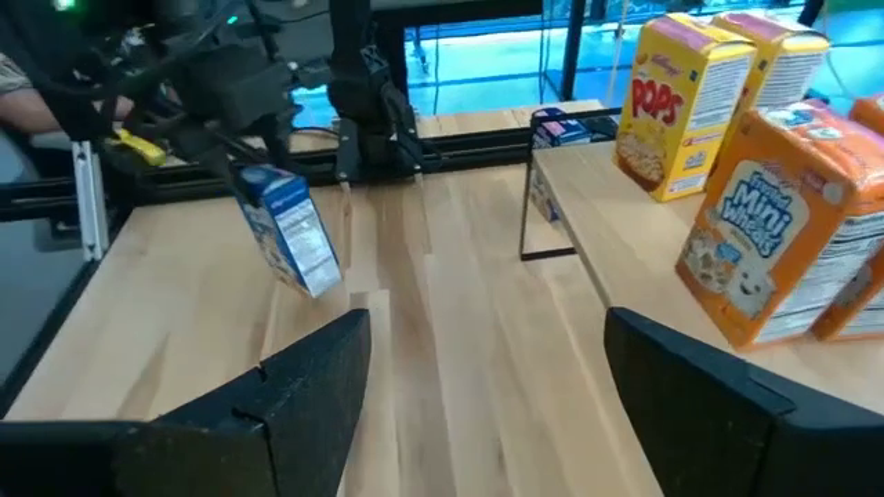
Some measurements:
- From the camera's view, compared with the yellow box at (793, 47), is the blue box at (283, 220) right or left?
- Left
- Which way does the yellow box at (793, 47) have to go in the picture to reach the blue box at (283, 220)? Up or down?
- Down
